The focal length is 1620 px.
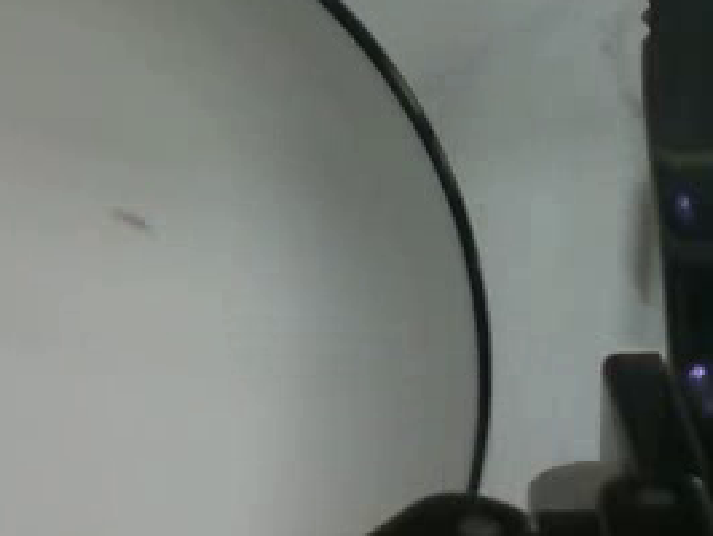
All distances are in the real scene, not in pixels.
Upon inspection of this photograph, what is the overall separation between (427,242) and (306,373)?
0.032 meters

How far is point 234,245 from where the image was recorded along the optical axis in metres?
0.291

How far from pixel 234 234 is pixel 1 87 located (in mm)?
49

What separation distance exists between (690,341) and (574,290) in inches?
4.51

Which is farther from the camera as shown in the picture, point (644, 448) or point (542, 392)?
point (542, 392)

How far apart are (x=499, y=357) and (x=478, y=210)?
27 millimetres

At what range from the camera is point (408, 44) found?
0.963 feet

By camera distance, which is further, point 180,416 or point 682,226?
point 180,416

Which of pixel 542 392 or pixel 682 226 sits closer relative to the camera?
pixel 682 226

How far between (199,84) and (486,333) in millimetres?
69

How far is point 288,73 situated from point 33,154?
0.048 m

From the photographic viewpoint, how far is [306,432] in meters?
0.291

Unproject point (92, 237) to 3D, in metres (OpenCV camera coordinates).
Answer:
(-0.047, -0.006, 0.293)

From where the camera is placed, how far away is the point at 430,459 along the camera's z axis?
28.6 centimetres

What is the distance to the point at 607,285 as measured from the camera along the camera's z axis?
0.292 m

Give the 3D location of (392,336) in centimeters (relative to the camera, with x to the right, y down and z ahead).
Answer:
(0.6, 1.2, 28.8)

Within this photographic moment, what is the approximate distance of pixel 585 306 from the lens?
292mm

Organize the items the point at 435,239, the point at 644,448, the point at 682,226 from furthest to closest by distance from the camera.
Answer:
the point at 435,239
the point at 682,226
the point at 644,448

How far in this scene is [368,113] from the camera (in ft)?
0.926

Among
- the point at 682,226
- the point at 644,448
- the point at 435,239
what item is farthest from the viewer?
the point at 435,239

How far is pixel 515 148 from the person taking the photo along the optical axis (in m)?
0.293

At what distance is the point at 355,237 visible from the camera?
28.8 cm

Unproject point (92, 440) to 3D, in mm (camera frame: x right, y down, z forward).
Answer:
(-46, 30, 293)
